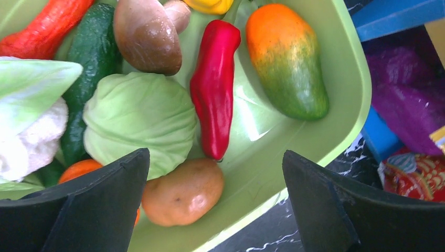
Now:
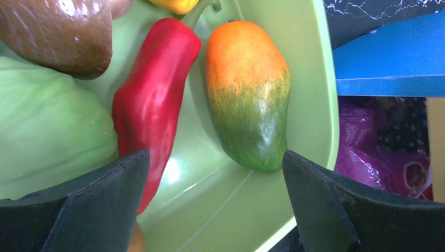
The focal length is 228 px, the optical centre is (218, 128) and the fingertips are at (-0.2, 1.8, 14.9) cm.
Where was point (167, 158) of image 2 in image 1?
[231, 118]
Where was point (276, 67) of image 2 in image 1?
[298, 33]
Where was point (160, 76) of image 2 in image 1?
[214, 62]
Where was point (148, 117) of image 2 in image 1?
[211, 91]
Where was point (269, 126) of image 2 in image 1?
[302, 81]
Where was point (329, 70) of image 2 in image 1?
[347, 21]
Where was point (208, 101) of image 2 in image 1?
[255, 71]
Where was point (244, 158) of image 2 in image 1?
[289, 110]
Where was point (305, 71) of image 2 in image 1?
[326, 28]
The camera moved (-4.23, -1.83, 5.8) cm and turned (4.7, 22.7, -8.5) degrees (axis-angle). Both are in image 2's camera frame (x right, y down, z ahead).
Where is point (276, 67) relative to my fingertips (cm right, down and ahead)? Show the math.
Match in image 1: (298, 33)
Lens distortion: small
Corrected for the turn = (298, 33) rotated by (-4.7, -22.7, 8.5) degrees = (215, 65)
Disparity in x = 215 - 276 = -61 px
Pixels from centre = 215 - 218 = -3 px
Depth = (focal length × move right - pixels from centre × move ahead) / disparity = (228 × (-4.23) - (-3) × 5.8) / (-61) = (-964.44 - (-17.4)) / (-61) = -947.04 / (-61) = 15.5 cm
Right of the camera = (x - centre x) × depth / focal length = (276 - 218) × 15.5 / 228 = 3.9 cm
Down from the camera = (y - centre y) × depth / focal length = (67 - 128) × 15.5 / 228 = -4.1 cm
From the fingertips = (right, down, depth) - fingertips = (3.9, -4.1, 15.5) - (-0.2, 1.8, 14.9) = (4.1, -5.9, 0.6) cm
Between the fingers? no
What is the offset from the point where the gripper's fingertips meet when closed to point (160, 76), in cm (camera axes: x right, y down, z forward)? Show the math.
Match in image 1: (214, 62)
Lens distortion: small
Corrected for the turn = (214, 62) rotated by (-4.7, -22.7, 8.5) degrees = (129, 71)
Disparity in x = 129 - 160 = -31 px
Pixels from centre = 129 - 218 = -89 px
Depth = (focal length × move right - pixels from centre × move ahead) / disparity = (228 × (-4.23) - (-89) × 5.8) / (-31) = (-964.44 - (-516.2)) / (-31) = -448.24 / (-31) = 14.5 cm
Right of the camera = (x - centre x) × depth / focal length = (160 - 218) × 14.5 / 228 = -3.7 cm
Down from the camera = (y - centre y) × depth / focal length = (76 - 128) × 14.5 / 228 = -3.3 cm
From the fingertips = (right, down, depth) - fingertips = (-3.7, -3.3, 14.5) - (-0.2, 1.8, 14.9) = (-3.5, -5.1, -0.4) cm
Between the fingers? no
